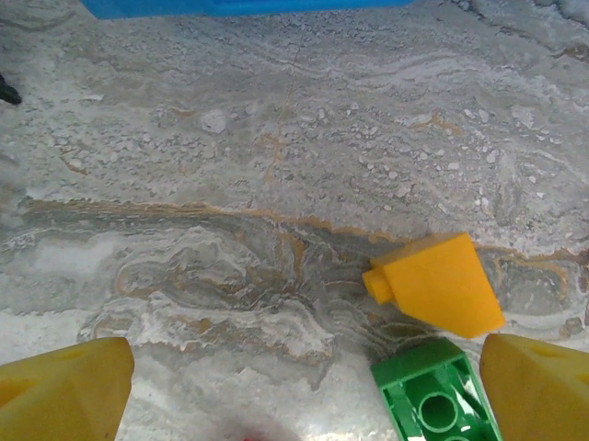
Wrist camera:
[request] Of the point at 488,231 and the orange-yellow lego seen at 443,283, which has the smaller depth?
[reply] orange-yellow lego seen at 443,283
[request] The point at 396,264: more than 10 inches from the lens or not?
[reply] nope
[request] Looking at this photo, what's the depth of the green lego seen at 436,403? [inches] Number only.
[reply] 4.9
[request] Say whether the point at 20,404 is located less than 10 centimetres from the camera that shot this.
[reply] yep
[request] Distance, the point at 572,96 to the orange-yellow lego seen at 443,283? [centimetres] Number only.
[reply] 10.0
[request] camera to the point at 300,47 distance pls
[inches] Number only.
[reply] 5.9
